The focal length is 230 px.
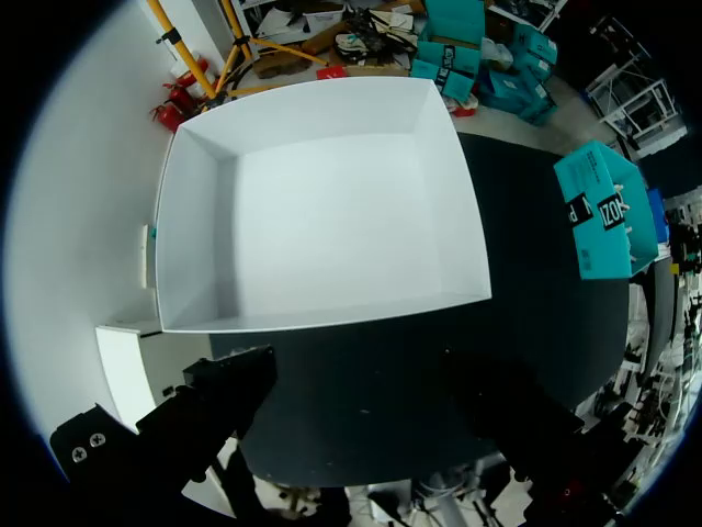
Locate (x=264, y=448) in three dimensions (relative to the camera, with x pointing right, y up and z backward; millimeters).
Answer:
(-180, -346, -323)

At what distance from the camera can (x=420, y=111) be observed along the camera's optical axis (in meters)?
0.297

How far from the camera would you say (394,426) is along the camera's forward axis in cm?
33.1

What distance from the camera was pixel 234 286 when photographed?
34.1 centimetres

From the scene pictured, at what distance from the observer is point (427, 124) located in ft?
0.947

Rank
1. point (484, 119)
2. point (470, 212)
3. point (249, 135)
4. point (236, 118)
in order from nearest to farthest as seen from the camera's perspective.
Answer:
point (470, 212)
point (236, 118)
point (249, 135)
point (484, 119)

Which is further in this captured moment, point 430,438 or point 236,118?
point 430,438

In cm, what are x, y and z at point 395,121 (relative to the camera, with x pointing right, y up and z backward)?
(6.3, 24.7, -32.6)

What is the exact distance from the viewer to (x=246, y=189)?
1.153ft

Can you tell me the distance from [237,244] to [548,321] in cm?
61.0

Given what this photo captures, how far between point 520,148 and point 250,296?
0.623 m

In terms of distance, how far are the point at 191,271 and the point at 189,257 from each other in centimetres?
2.2

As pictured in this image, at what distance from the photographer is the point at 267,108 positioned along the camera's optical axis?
25.8 centimetres

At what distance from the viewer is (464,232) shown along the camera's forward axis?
0.251 meters

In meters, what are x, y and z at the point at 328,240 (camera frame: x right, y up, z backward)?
(-0.044, 0.044, -0.348)

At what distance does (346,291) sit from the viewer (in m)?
0.343

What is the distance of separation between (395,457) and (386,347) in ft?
0.768

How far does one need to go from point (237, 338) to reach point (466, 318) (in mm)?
379

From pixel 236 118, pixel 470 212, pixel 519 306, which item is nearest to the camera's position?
pixel 470 212

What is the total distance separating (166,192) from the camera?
224 millimetres

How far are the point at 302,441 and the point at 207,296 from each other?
303 millimetres

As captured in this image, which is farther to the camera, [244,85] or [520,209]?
[244,85]

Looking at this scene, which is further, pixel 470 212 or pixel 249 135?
pixel 249 135
